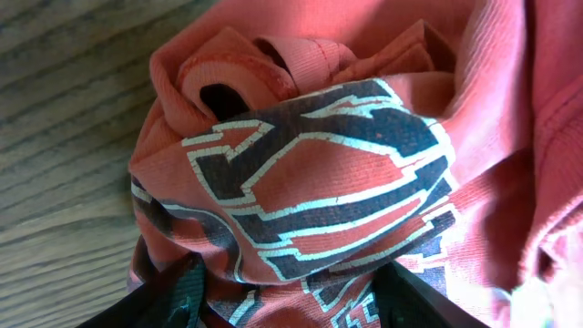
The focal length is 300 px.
Prompt: In the wrist camera image, what side-to-side and up-down translation aligns the tool tip with the cloth near (x=339, y=156)?
[A] right 0.011 meters, then up 0.047 meters [B] right 0.011 meters, then down 0.047 meters
Response: [A]

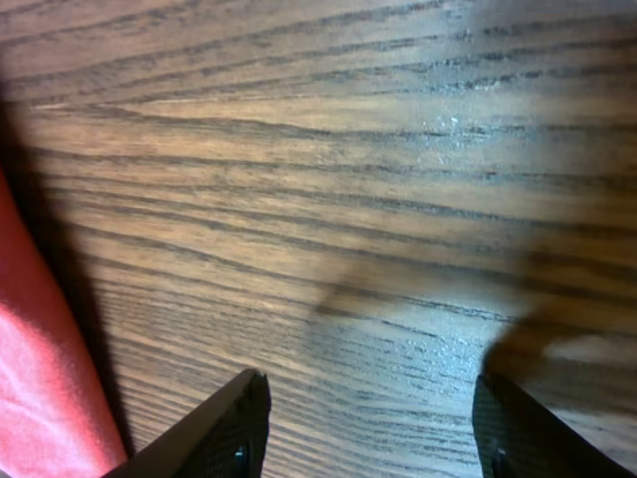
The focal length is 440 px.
Prompt: In the wrist camera image, what side-to-side and up-down translation aligns the tool tip with the red cloth near (x=27, y=417)?
[A] right 0.126 meters, then up 0.057 meters [B] left 0.126 meters, then up 0.057 meters [C] left 0.126 meters, then down 0.057 meters [D] right 0.126 meters, then down 0.057 meters
Response: [C]

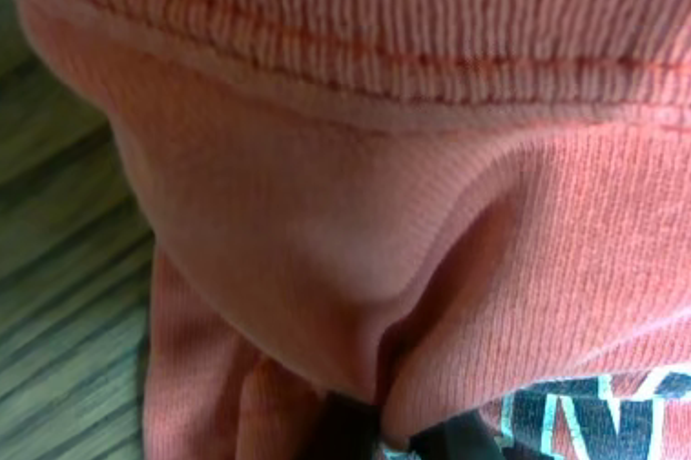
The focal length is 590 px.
Prompt: In the wrist camera image, what side-to-side and up-down translation aligns the tool tip with the cloth near (x=538, y=99)?
[A] right 0.015 meters, then down 0.053 meters [B] right 0.015 meters, then up 0.053 meters
Response: [B]

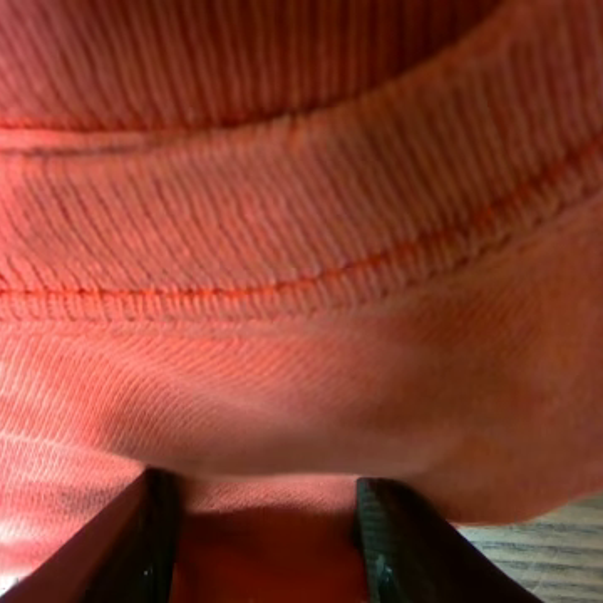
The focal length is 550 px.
Prompt: In the wrist camera image, what side-to-side and up-down translation aligns the tool tip with the cloth near (x=278, y=248)?
[A] right 0.002 meters, then down 0.050 meters [B] right 0.002 meters, then up 0.050 meters
Response: [B]

